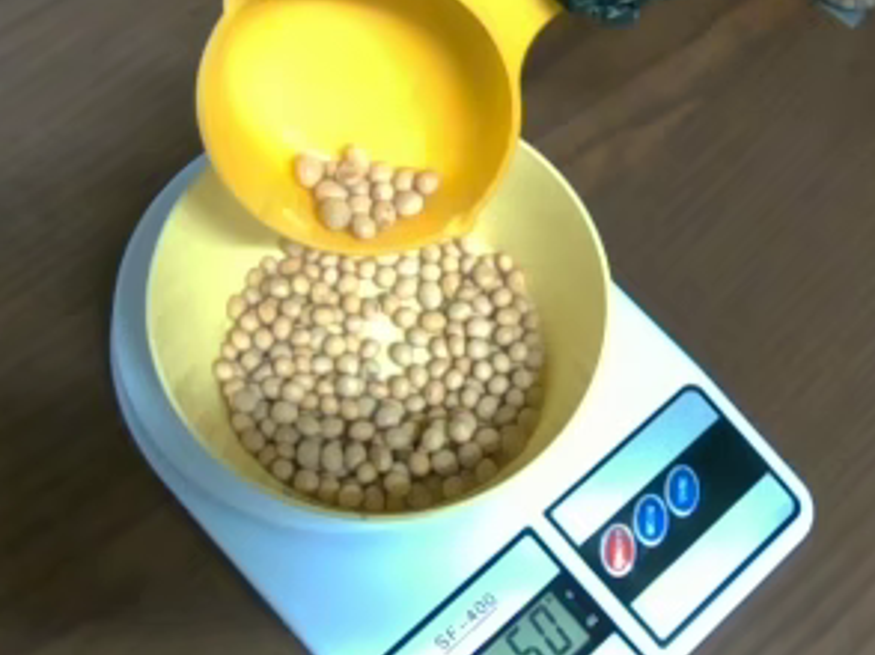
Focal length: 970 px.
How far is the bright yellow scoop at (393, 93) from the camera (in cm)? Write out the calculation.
Physical size ≈ 6.3 cm
Edges: (197, 93), (519, 93)
Apparent size = 519 - 197 = 322 px
Depth = focal length × physical size / apparent size = 970 × 6.3 / 322 = 19.0 cm
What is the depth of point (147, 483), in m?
0.315
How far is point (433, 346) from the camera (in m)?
0.286
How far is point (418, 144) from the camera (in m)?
0.206
